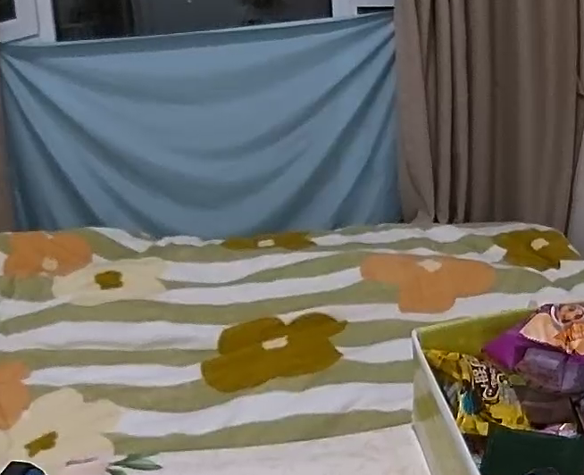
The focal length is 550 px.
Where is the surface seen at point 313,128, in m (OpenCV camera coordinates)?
(0.068, -0.342, 1.698)

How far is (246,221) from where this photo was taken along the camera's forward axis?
70.19 inches

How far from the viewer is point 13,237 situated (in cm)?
134.8

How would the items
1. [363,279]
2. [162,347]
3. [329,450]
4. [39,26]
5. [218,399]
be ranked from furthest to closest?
[39,26] > [363,279] > [162,347] > [218,399] > [329,450]

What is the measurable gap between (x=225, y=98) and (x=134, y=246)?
528mm

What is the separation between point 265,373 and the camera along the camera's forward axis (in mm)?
952

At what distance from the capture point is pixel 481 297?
113.8cm

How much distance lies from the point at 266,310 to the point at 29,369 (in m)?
0.512

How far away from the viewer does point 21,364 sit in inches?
40.74

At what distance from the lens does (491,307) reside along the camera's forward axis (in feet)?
3.637

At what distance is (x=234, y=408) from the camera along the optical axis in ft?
2.894

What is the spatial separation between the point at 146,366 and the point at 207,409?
0.616ft

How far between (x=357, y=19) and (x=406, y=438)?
1339mm

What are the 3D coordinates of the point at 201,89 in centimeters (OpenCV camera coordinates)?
(-27.1, -45.4, 162.6)

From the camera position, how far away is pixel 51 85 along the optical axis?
5.122ft

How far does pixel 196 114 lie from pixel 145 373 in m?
0.919

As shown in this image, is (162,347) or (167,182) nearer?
(162,347)

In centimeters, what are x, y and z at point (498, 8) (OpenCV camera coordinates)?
(59.9, -69.0, 145.1)

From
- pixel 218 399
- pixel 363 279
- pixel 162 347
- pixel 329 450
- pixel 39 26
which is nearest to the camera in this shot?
pixel 329 450

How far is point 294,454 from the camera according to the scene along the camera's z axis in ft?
1.815

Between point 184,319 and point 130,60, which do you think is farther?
point 130,60

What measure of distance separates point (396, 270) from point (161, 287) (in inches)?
20.88

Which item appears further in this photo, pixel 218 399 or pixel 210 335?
pixel 210 335
